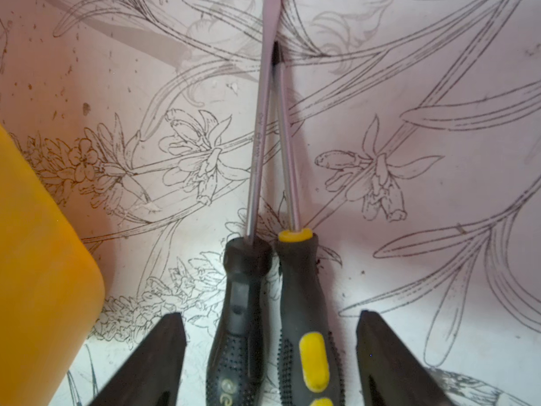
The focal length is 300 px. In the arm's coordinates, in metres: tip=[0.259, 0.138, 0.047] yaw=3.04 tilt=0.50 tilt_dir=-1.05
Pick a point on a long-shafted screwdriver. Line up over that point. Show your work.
Long-shafted screwdriver: at (310, 372)
Spot straight below the gripper: (290, 294)
Gap right in the image ≈ 0.009 m
Gap up in the image ≈ -0.024 m
Image right, in the arm's axes = (cos(yaw), sin(yaw)) = (cos(3.04), sin(3.04)) = (-0.995, 0.101)
Image up, in the arm's axes = (-sin(yaw), cos(yaw)) = (-0.101, -0.995)
Move = gap right × image right + gap up × image up = 0.009 × (-0.995, 0.101) + (-0.024) × (-0.101, -0.995) = (-0.007, 0.025) m
New position = tip + move = (0.259, 0.138) + (-0.007, 0.025) = (0.252, 0.163) m
Length of the move = √((-0.007)² + 0.025²) = 0.026 m
Lined up to begin with (within 0.02 m)? 0.026 ≥ 0.02, so no
